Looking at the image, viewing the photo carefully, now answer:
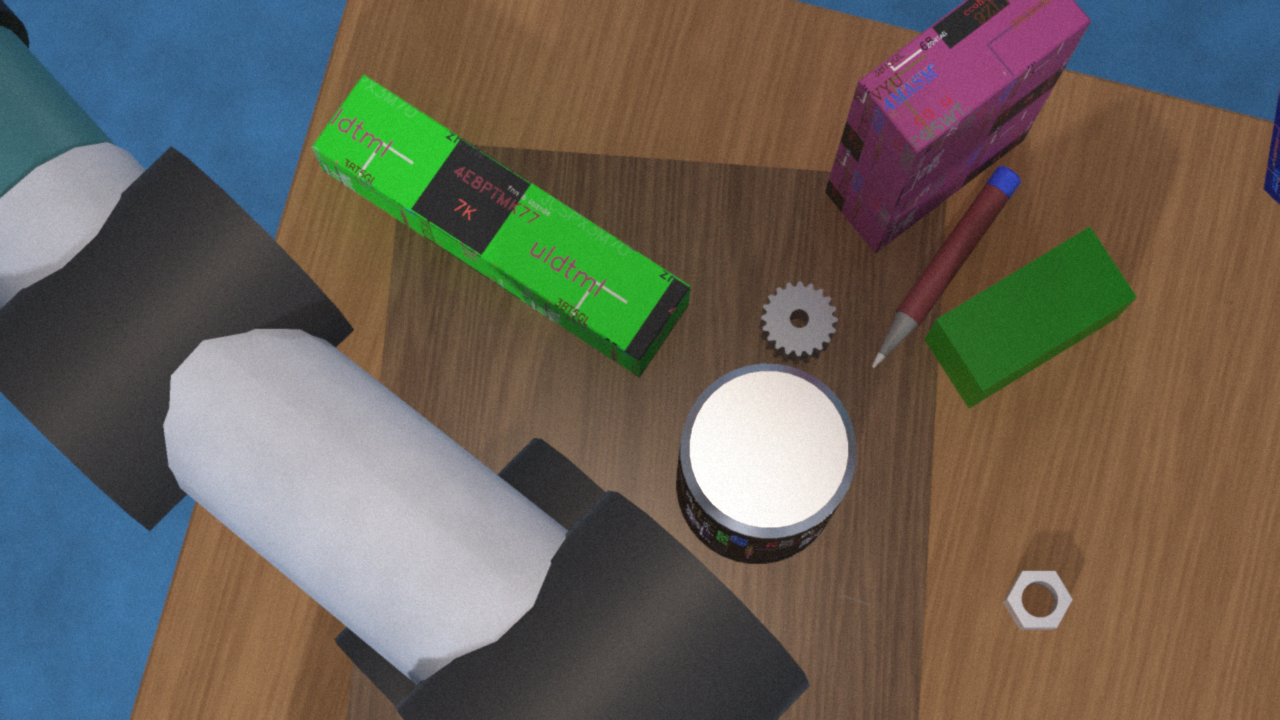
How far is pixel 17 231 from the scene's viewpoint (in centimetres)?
91.6

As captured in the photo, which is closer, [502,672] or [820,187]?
[502,672]

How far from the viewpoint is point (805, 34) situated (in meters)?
1.163

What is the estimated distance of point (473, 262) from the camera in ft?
3.684

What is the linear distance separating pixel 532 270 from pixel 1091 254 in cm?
25.2

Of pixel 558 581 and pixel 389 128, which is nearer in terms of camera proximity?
pixel 558 581

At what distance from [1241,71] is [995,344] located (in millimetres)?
966

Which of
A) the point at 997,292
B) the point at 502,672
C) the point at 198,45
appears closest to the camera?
the point at 502,672

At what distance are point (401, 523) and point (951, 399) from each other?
1.168 ft

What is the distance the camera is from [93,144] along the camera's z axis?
0.942 metres

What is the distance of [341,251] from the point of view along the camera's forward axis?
114.3cm

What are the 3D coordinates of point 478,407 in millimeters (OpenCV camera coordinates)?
(-75, 22, 1128)

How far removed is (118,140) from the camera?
6.409 ft

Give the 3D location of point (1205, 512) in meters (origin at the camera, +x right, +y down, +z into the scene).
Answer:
(0.261, 0.070, 1.120)

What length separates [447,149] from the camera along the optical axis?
3.634 ft

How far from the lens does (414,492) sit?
0.866 meters

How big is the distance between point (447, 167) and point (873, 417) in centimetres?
22.8

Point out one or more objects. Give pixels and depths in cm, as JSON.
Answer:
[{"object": "block", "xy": [1029, 317], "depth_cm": 108.9}, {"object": "nut", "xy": [1056, 593], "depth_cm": 110.0}]
